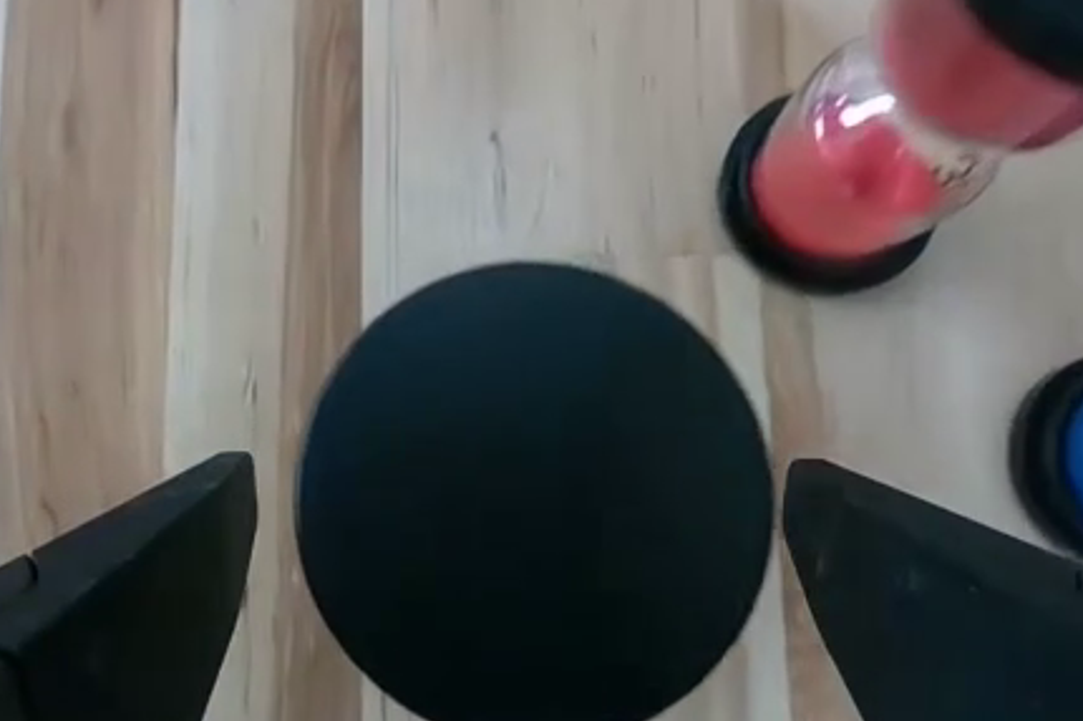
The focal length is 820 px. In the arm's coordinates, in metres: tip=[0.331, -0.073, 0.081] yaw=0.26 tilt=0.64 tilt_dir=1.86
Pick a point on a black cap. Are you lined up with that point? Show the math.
Black cap: pixel (535, 497)
Where the gripper would land if it went straight down: (521, 506)
Error right in the picture ≈ -0.001 m
Error up in the picture ≈ -0.003 m
Picture right, in the arm's axes = (cos(yaw), sin(yaw)) = (cos(0.26), sin(0.26)) = (0.966, 0.257)
Picture up, in the arm's axes = (-sin(yaw), cos(yaw)) = (-0.257, 0.966)
Move = error right * picture right + error up * picture up = -0.001 * (0.966, 0.257) + (-0.003) * (-0.257, 0.966) = (0.000, -0.003) m
Target = tip + move = (0.331, -0.073) + (0.000, -0.003) = (0.331, -0.076) m
Distance to move = sqrt(0.000^2 + (-0.003)^2) = 0.003 m
Lined up (within 0.02 m)? 0.003 < 0.02, so yes
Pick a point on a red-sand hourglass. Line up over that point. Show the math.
Red-sand hourglass: pixel (844, 157)
Where the gripper would land if it went straight down: (521, 506)
Error right in the picture ≈ 0.059 m
Error up in the picture ≈ 0.062 m
Picture right, in the arm's axes = (cos(yaw), sin(yaw)) = (cos(0.26), sin(0.26)) = (0.966, 0.257)
Picture up, in the arm's axes = (-sin(yaw), cos(yaw)) = (-0.257, 0.966)
Move = error right * picture right + error up * picture up = 0.059 * (0.966, 0.257) + 0.062 * (-0.257, 0.966) = (0.041, 0.075) m
Target = tip + move = (0.331, -0.073) + (0.041, 0.075) = (0.372, 0.002) m
Distance to move = sqrt(0.041^2 + 0.075^2) = 0.085 m
Lined up before the move (within 0.02 m)? 0.085 >= 0.02, so no
